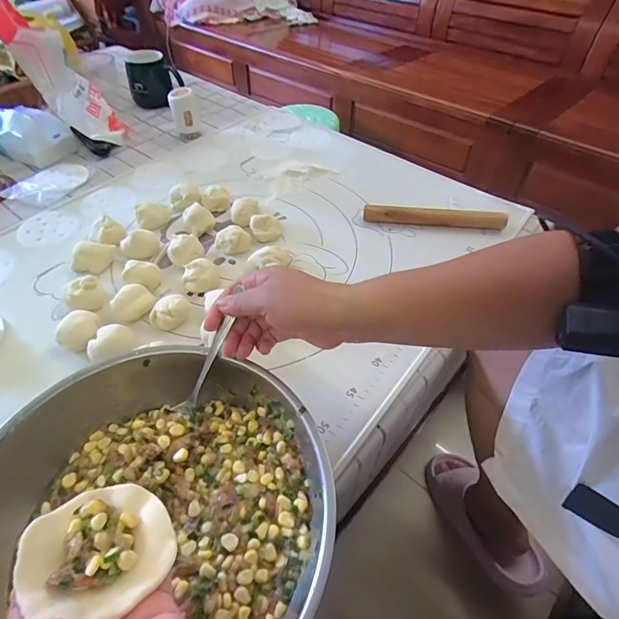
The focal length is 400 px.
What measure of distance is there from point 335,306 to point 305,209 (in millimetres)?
378

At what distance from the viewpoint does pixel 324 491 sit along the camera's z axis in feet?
0.97

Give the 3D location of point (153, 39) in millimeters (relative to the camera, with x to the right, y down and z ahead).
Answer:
(-811, -1405, 2093)

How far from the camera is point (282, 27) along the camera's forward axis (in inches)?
74.79

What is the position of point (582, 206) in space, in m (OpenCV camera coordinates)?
(0.777, -0.292, 1.148)

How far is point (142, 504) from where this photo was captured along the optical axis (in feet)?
0.86

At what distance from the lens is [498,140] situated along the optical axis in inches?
45.02

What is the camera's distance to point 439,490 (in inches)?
30.57

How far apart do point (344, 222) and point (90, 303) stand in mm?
372

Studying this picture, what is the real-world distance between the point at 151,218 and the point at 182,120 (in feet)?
1.00

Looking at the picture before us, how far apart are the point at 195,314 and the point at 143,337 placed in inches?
2.56

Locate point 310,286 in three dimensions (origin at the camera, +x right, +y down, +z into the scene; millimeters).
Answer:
(0, -18, 317)

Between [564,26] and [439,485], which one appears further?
[564,26]

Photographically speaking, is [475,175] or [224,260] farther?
[475,175]

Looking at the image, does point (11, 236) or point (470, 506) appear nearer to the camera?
point (11, 236)

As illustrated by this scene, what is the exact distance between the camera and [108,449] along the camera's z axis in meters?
0.36

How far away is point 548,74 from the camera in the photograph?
1.43m

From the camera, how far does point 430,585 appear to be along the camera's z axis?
704 mm

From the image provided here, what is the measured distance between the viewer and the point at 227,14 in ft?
5.95

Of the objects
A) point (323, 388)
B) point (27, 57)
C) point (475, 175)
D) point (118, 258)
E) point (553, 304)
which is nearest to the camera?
point (553, 304)

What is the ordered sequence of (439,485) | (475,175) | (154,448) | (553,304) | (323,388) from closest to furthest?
(553,304) → (154,448) → (323,388) → (439,485) → (475,175)

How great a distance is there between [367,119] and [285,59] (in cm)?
40.8

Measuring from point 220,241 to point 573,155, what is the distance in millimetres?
1004
